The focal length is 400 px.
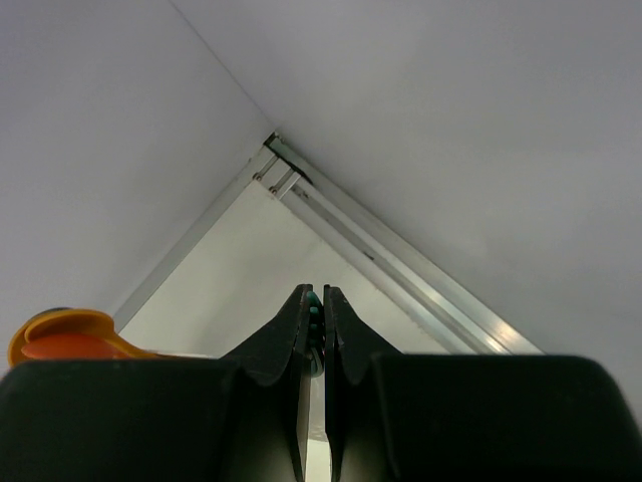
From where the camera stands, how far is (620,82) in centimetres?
8.9

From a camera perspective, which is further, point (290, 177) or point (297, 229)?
point (290, 177)

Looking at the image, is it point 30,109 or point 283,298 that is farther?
point 283,298

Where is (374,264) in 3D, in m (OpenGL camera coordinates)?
(0.056, -0.025, -0.390)

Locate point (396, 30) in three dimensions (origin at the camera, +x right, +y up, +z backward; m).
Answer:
(0.028, 0.073, -0.138)

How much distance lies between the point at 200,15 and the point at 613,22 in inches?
11.18

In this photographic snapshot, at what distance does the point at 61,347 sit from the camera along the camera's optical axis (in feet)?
0.67

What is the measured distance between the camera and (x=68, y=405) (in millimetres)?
31

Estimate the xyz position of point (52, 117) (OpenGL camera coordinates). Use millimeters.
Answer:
(-205, 94, -302)

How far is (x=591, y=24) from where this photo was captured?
0.08 meters

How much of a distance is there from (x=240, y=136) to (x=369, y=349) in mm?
397

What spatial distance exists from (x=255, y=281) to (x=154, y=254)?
0.14 metres

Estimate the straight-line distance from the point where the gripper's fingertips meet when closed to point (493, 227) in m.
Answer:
0.12

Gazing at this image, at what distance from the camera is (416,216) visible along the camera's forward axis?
305 mm

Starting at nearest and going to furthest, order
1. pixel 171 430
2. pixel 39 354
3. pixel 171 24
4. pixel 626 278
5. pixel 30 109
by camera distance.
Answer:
pixel 171 430
pixel 626 278
pixel 39 354
pixel 30 109
pixel 171 24

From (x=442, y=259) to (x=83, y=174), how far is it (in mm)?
327

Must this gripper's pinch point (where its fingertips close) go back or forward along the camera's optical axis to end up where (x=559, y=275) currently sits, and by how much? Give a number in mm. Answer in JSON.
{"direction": "forward", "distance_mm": 48}

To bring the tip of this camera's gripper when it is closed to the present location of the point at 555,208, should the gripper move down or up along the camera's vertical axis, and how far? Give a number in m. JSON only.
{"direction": "up", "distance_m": 0.033}

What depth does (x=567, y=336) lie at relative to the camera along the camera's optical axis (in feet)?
0.88

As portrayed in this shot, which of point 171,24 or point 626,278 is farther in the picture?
point 171,24

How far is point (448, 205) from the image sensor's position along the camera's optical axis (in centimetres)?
23.2

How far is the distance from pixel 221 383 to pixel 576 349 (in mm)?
318

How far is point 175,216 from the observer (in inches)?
17.77

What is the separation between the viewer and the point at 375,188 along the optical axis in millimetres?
325

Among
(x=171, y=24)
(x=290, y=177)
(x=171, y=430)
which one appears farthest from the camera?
(x=290, y=177)

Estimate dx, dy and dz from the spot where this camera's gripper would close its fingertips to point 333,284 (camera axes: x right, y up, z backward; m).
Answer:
(0.015, -0.023, -0.235)

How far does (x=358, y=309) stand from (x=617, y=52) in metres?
0.30
